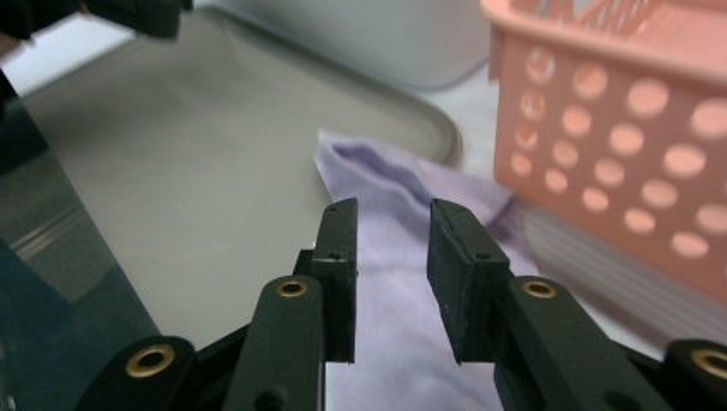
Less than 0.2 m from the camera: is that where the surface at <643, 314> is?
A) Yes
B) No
A)
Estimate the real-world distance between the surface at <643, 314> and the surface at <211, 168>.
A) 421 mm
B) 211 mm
B)
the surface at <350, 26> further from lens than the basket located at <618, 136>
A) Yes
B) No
A)
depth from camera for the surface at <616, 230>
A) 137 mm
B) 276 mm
A)
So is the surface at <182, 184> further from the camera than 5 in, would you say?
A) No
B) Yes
B)
